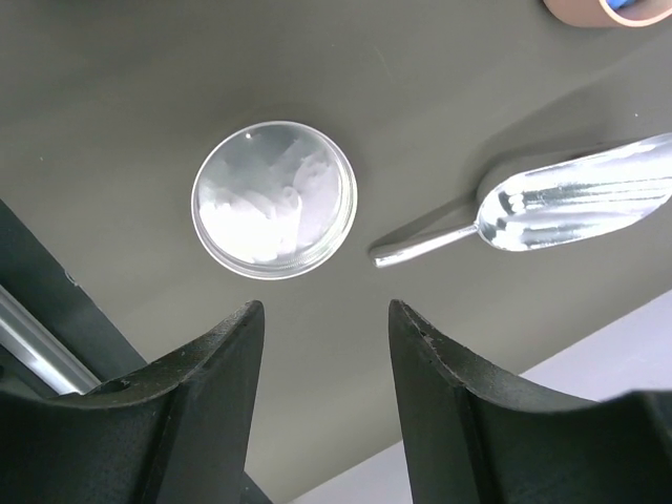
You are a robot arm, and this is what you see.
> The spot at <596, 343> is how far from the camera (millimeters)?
approximately 383 mm
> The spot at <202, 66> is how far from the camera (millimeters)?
approximately 186 mm
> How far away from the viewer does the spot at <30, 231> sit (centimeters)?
approximately 19.5 cm
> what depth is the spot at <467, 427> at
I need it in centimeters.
approximately 6.6 cm
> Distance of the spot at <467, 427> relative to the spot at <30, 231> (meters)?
approximately 0.216 m
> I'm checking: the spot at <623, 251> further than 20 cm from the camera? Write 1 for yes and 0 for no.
1
